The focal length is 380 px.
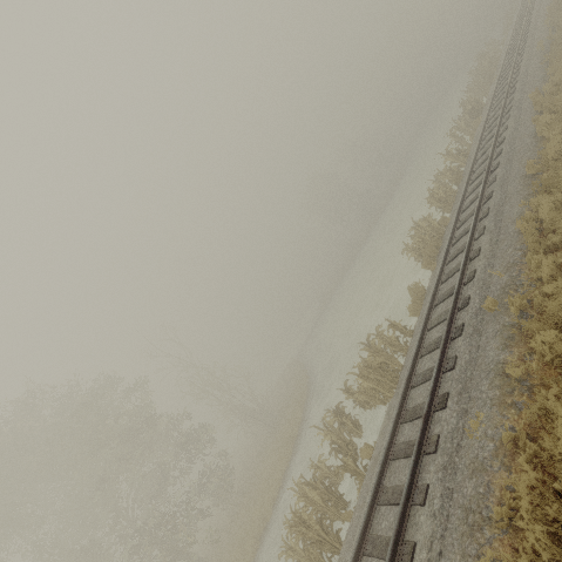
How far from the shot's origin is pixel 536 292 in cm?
789

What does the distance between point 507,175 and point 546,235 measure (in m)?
4.48

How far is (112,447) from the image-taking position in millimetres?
23823

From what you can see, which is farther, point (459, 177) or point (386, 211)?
point (386, 211)

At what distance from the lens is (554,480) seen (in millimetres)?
5652

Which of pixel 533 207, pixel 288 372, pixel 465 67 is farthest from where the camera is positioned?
pixel 465 67

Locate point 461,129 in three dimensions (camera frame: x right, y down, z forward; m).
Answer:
(12.25, -10.24, 23.62)

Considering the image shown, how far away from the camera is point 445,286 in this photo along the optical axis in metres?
12.3

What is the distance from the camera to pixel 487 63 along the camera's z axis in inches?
1056

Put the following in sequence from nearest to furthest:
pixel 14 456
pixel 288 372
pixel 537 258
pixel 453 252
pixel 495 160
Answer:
1. pixel 537 258
2. pixel 453 252
3. pixel 495 160
4. pixel 14 456
5. pixel 288 372

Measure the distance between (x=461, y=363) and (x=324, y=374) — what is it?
65.4 feet

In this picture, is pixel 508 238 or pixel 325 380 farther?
pixel 325 380

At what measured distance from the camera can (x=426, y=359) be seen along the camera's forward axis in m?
10.7

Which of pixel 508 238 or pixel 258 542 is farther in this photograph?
pixel 258 542

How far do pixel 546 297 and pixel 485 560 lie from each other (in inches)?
185

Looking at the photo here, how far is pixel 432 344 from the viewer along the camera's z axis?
10729mm

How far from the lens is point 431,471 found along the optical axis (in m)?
7.79

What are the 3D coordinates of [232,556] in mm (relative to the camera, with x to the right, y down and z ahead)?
(-2350, 14097, 21260)

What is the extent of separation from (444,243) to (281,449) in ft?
58.1

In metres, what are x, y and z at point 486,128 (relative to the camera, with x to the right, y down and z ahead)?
(10.75, -7.97, 18.16)

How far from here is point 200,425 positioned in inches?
1111
